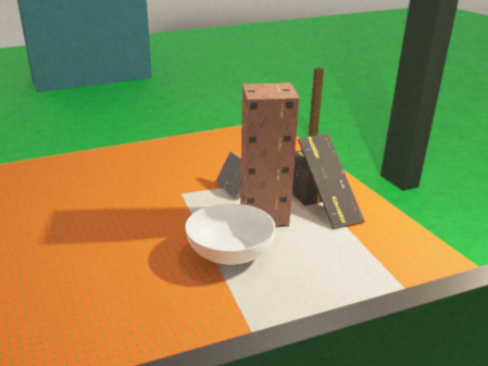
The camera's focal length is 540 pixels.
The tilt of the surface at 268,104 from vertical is 1°.
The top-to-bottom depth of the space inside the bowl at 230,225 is 4.6 centimeters.
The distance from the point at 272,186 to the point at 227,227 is 10.5 centimeters.
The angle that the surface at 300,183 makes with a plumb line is 0°.
